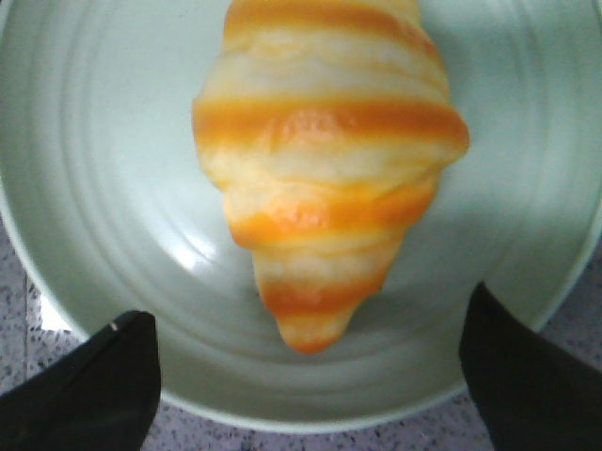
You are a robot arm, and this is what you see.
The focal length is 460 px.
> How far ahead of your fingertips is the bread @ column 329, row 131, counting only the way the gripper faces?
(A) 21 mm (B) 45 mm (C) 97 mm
A
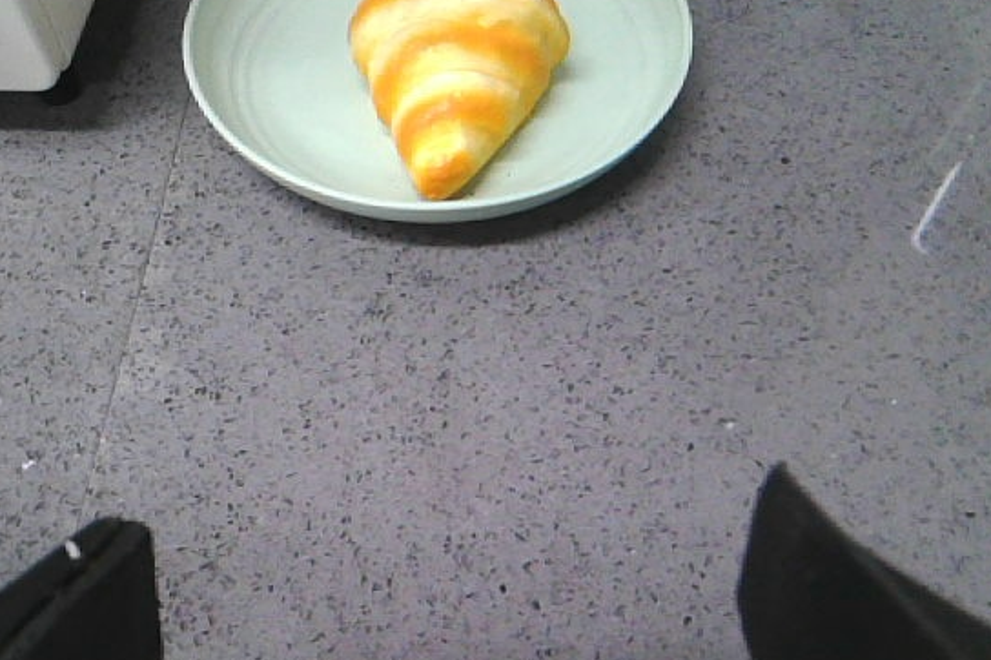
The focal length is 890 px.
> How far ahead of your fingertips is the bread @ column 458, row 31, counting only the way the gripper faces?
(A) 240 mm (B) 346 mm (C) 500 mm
A
